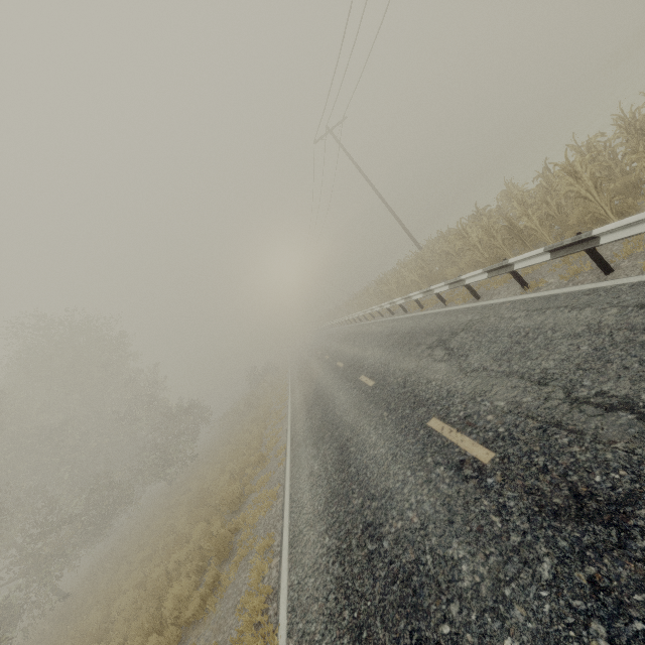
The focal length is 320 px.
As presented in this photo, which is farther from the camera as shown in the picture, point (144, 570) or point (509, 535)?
point (144, 570)

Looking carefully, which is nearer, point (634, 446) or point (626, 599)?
point (626, 599)

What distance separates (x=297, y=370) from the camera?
3017 cm

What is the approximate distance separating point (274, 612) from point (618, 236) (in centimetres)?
790

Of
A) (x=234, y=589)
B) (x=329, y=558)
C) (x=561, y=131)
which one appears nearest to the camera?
(x=329, y=558)

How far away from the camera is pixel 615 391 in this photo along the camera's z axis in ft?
11.4

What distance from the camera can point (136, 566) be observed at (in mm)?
14797

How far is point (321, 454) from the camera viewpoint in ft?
27.8

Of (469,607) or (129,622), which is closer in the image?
(469,607)

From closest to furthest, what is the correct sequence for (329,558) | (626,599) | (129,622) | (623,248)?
1. (626,599)
2. (329,558)
3. (623,248)
4. (129,622)

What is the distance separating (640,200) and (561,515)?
8.06m

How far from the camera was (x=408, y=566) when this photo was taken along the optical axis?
3637mm

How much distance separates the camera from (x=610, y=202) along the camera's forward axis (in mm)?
6934

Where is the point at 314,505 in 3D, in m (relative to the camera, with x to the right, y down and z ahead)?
(-0.15, 3.72, 6.55)

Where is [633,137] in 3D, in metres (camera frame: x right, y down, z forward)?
(7.40, -4.40, 7.68)

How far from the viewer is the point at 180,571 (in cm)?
976

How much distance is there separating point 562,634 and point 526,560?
56cm

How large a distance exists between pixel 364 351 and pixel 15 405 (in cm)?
2372

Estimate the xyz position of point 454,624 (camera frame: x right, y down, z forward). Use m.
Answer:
(1.15, 2.63, 2.81)

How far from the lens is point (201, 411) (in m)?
33.4

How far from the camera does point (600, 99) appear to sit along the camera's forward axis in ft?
106

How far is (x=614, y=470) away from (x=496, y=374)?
8.57ft
